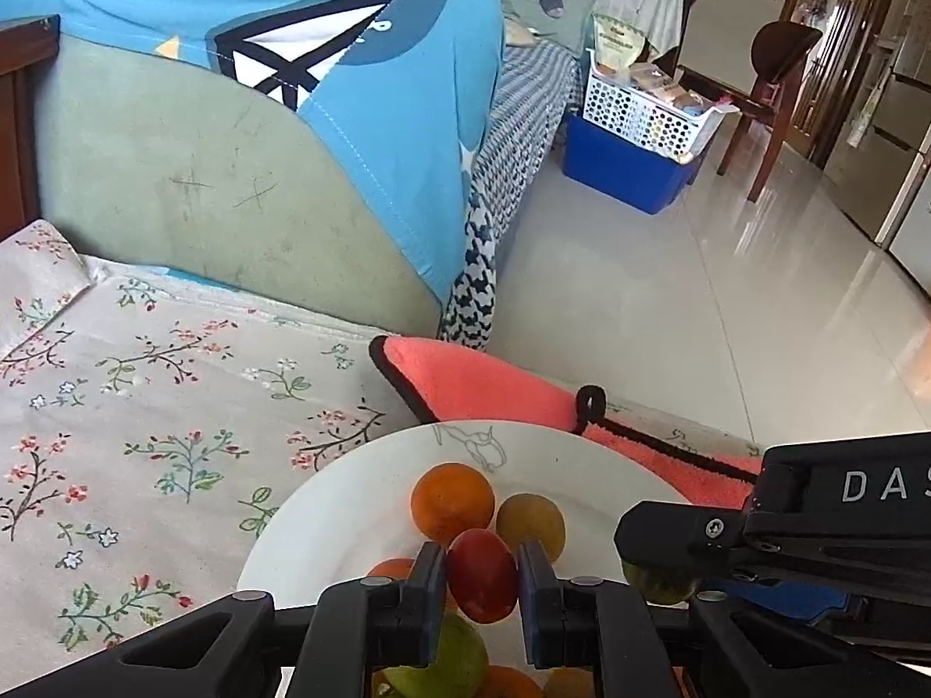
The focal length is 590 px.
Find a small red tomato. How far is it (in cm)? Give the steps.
Pixel: (479, 561)
Endpoints: (482, 528), (482, 623)
Span in the image = 623 - 528 = 95 px
Real span ≈ 2.5 cm
Distance from the camera = focal length · real span / span in the image = 590 · 2.5 / 95 = 15.5 cm
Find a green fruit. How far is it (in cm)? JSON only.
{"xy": [454, 678], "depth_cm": 15.3}
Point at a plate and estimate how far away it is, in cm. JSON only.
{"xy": [345, 523], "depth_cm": 21.6}
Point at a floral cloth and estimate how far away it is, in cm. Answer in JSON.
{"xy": [89, 488], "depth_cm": 21.0}
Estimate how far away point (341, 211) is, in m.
0.305
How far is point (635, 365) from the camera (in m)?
0.977
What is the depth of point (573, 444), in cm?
26.1
